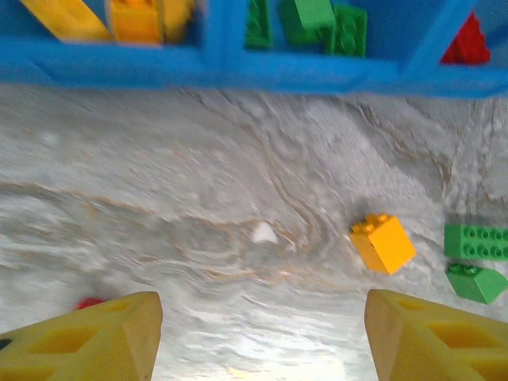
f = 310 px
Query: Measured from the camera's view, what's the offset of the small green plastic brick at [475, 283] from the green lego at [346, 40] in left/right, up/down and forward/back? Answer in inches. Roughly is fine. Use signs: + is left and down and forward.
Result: (-5, 8, 0)
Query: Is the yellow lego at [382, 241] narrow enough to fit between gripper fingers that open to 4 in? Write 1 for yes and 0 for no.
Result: 1
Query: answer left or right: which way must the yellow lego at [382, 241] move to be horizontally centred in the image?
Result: left
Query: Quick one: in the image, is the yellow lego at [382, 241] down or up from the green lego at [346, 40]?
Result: down
